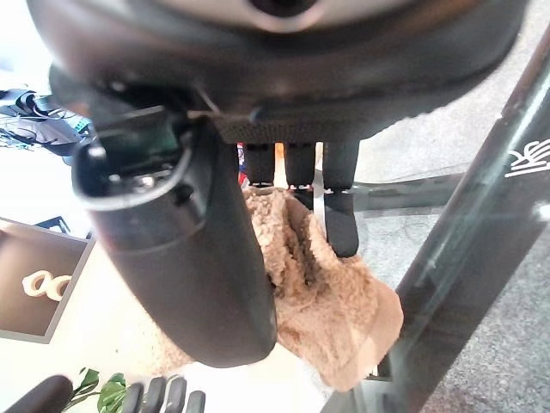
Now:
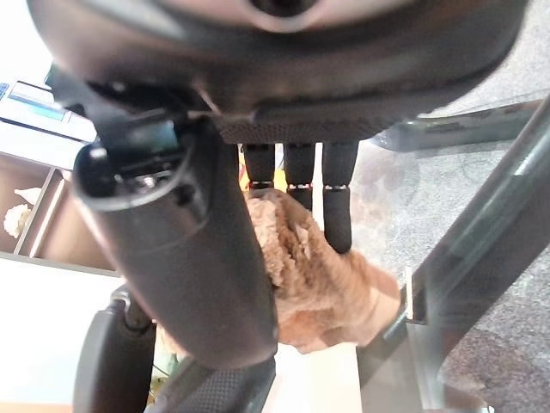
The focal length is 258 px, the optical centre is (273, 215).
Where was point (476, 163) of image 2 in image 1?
[416, 225]
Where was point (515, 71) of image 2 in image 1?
[440, 147]
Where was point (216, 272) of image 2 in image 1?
on the gripper
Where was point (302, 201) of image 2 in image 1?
on the gripper
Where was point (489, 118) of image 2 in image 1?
[421, 186]
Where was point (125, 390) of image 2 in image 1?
out of view
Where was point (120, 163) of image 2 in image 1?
on the gripper
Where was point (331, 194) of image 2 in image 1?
moved
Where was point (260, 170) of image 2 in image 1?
on the gripper
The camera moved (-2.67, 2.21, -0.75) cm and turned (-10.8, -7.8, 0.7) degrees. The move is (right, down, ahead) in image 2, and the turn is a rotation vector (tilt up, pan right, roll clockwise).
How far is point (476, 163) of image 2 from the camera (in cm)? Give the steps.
Same point in image 1: (416, 225)
Lens distortion: small
Without the rotation = (416, 225) rotated by (10.8, 7.8, -0.7) degrees = (468, 172)
Shift in y = 172 - 163 = 9 px, too small to triangulate
Estimated depth ~ 59.3 cm
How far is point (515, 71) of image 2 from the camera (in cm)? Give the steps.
Same point in image 1: (440, 147)
Lens distortion: small
Without the rotation = (440, 147) rotated by (10.8, 7.8, -0.7) degrees = (510, 77)
Shift in y = 77 - 71 = 6 px, too small to triangulate
Estimated depth ~ 57.6 cm
